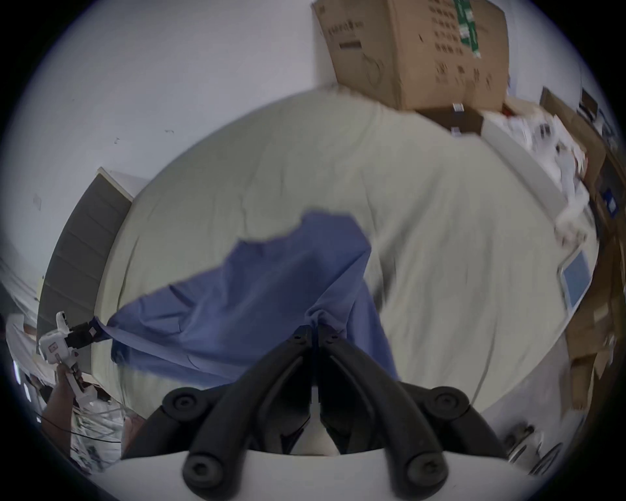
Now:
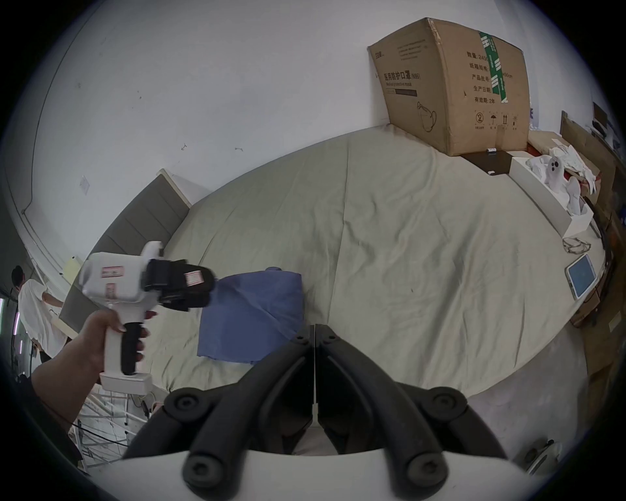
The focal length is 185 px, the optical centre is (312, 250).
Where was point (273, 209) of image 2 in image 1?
[186, 199]
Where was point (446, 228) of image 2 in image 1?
[378, 209]
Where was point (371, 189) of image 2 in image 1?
[286, 160]
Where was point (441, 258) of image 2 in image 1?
[362, 258]
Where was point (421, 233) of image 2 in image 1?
[337, 218]
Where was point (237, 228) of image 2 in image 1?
[156, 225]
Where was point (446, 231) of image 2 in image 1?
[377, 213]
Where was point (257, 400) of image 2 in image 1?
on the gripper
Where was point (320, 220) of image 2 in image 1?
[221, 209]
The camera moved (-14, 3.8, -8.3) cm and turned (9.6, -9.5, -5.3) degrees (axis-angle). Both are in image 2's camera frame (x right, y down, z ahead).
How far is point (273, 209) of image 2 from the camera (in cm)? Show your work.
Same point in image 1: (186, 199)
Lens distortion: too large to triangulate
Estimated depth ≈ 59.9 cm
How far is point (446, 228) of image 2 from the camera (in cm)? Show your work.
Same point in image 1: (378, 209)
Lens distortion: too large to triangulate
Estimated depth ≈ 31.4 cm
